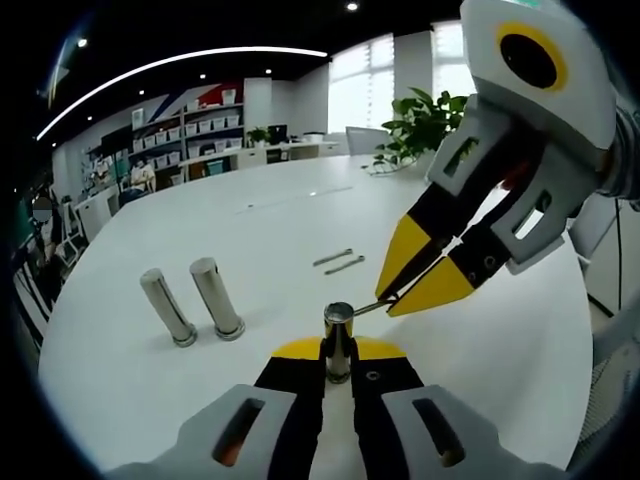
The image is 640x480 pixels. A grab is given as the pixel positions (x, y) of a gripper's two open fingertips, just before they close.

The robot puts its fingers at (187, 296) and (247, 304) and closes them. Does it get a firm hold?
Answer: Yes

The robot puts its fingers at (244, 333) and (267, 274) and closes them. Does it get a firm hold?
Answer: No

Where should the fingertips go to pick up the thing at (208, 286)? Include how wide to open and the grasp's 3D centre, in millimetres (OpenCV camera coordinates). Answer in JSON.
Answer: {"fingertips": [[191, 310], [240, 288]], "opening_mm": 42, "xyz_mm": [-85, 39, 134]}

